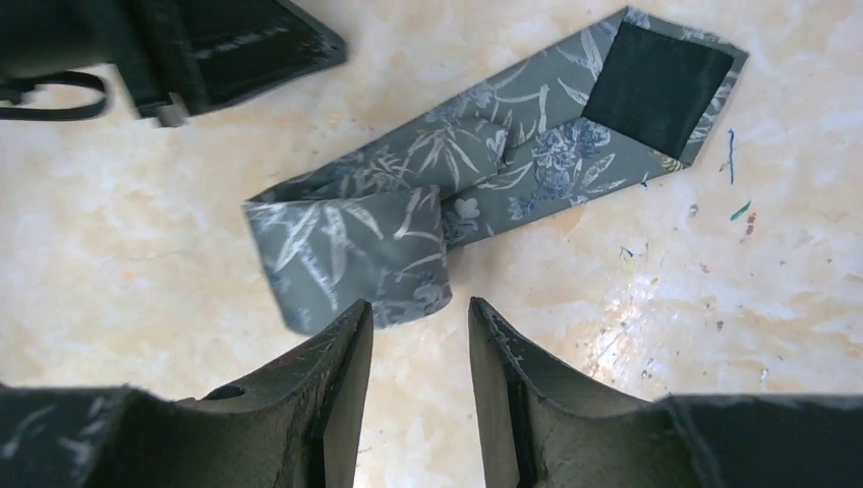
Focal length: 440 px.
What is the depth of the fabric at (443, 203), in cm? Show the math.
Real size ≈ 23.5 cm
Endpoints: (273, 290), (743, 52)
Apparent size = √((743 − 273)² + (290 − 52)²) = 527 px
Distance from the camera = focal length × real size ÷ apparent size = 440 × 23.5 ÷ 527 = 19.6 cm
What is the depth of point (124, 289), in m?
0.29
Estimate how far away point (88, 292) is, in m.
0.29
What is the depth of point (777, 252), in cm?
20.0
